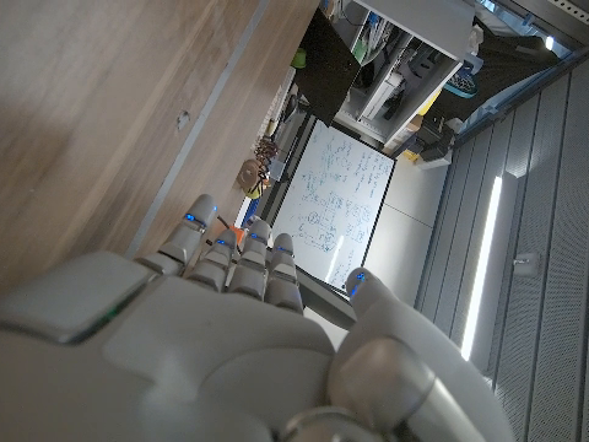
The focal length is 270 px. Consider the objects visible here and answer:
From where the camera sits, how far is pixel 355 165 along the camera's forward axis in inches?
86.36

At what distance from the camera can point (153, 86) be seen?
0.17m

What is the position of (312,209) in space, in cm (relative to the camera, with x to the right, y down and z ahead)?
(13.7, -8.1, 206.7)

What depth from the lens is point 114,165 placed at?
0.536ft

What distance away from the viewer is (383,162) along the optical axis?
7.347ft

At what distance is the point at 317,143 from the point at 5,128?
2.18 m

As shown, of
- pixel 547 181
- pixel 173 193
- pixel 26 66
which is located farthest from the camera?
pixel 547 181

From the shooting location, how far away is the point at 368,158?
2.22 m

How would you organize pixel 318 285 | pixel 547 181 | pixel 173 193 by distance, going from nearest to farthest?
1. pixel 173 193
2. pixel 318 285
3. pixel 547 181

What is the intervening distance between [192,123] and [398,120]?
2318 millimetres

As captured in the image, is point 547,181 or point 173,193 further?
point 547,181

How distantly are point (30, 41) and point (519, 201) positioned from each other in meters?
2.20

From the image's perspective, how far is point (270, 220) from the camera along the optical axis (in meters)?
2.00

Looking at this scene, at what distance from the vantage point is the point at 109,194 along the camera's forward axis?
170 mm

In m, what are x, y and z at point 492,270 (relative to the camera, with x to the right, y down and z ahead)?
(1.191, 0.277, 1.612)

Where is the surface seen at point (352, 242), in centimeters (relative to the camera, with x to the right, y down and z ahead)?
(44.8, 15.3, 206.8)

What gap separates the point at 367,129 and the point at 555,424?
1.99 m

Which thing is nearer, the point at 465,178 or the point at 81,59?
the point at 81,59

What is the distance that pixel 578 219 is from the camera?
1.33 m

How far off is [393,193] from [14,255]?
2574 mm

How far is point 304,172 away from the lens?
2120mm

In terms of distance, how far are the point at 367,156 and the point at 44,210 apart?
226.9 cm

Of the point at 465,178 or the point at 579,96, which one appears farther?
the point at 465,178
